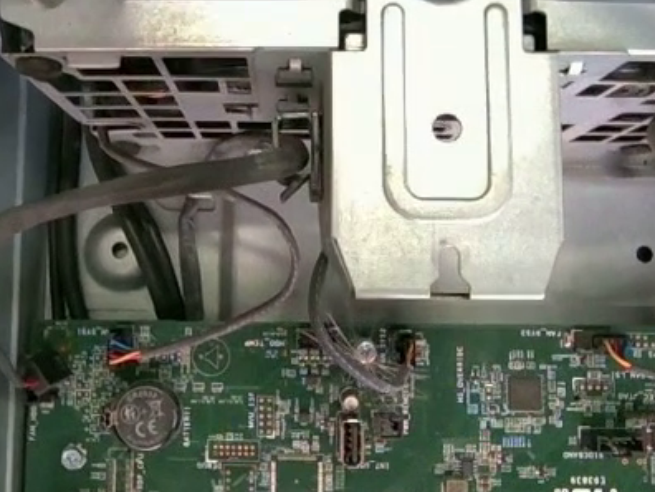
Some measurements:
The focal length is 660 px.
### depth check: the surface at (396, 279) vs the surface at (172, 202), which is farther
surface at (172, 202)

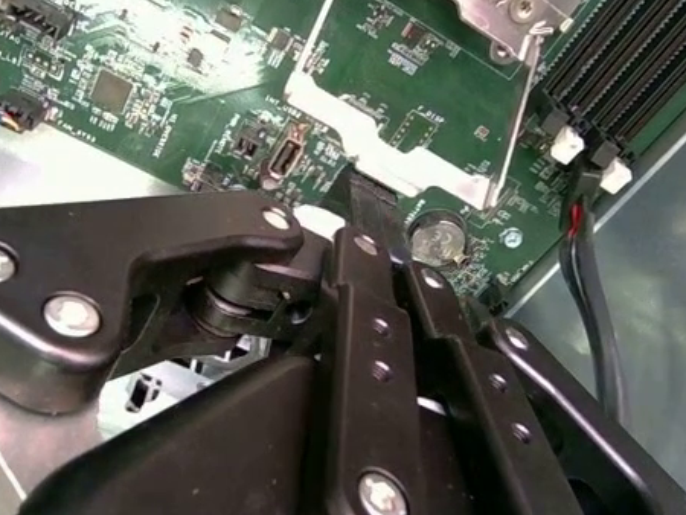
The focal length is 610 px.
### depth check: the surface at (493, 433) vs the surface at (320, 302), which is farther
surface at (320, 302)

